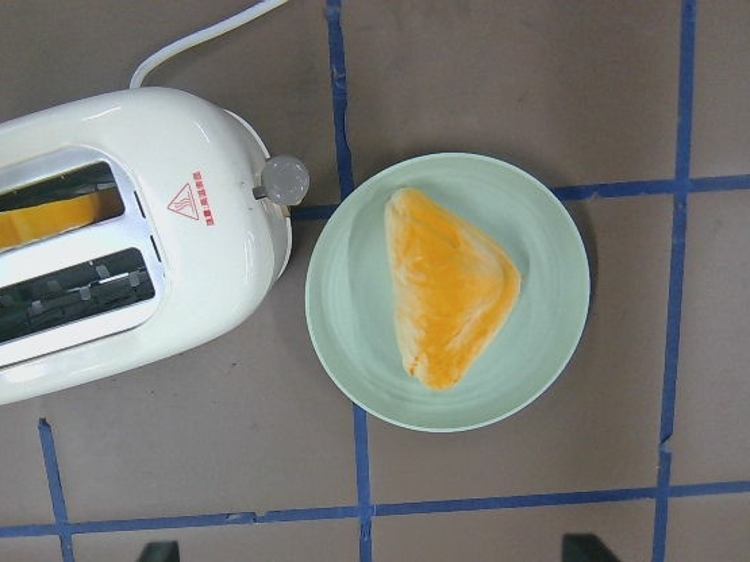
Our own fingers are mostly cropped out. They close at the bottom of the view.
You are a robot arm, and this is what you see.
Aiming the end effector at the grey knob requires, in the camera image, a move up.
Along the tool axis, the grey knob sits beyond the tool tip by 6 inches.
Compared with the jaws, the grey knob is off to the left.
